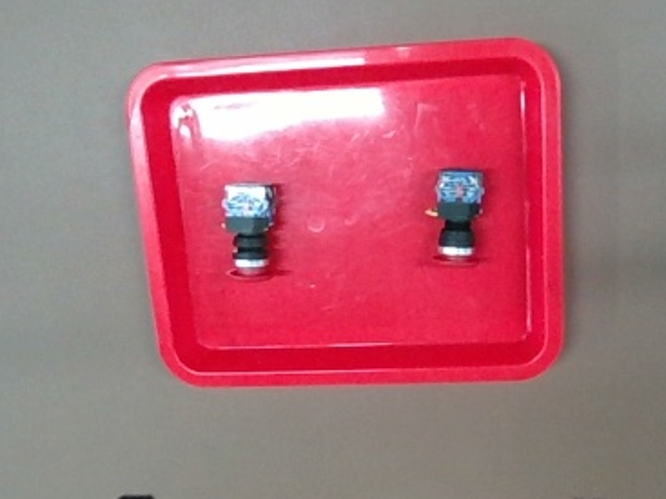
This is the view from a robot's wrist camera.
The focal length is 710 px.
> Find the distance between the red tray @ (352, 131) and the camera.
562 mm
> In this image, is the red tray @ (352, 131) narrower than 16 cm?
No
